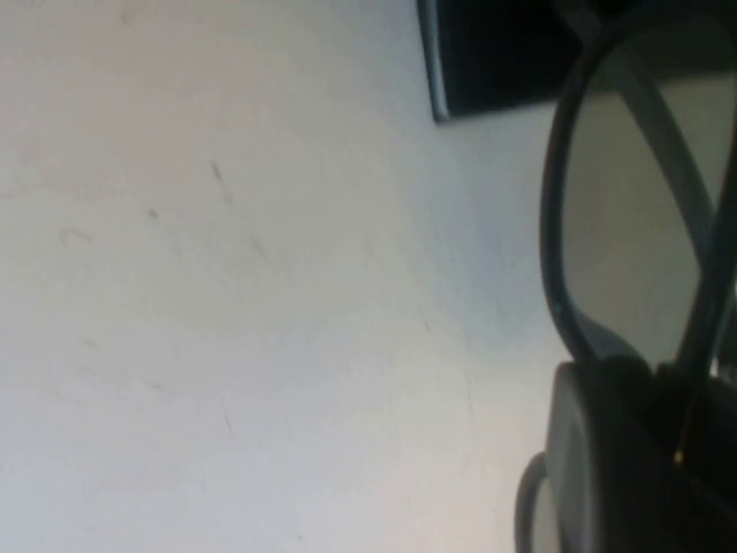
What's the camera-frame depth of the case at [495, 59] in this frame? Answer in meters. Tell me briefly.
0.197 m from the camera.
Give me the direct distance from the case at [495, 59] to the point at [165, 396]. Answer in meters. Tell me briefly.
roughly 0.139 m
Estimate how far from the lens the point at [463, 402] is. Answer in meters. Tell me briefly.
Looks like 0.226 m.
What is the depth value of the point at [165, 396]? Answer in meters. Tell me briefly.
I'd estimate 0.216 m.
